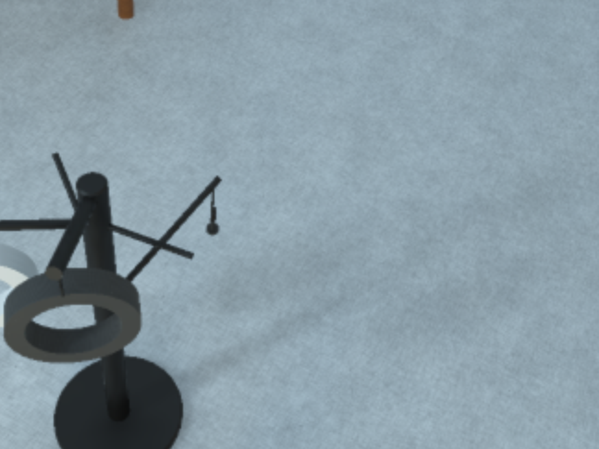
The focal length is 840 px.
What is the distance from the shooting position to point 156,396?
1022mm

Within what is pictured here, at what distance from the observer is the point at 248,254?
1.178 m

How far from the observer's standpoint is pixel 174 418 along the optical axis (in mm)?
1008

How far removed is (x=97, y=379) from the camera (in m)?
1.027

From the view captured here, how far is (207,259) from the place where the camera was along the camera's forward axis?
45.88 inches

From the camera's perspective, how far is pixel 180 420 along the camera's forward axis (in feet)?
3.310
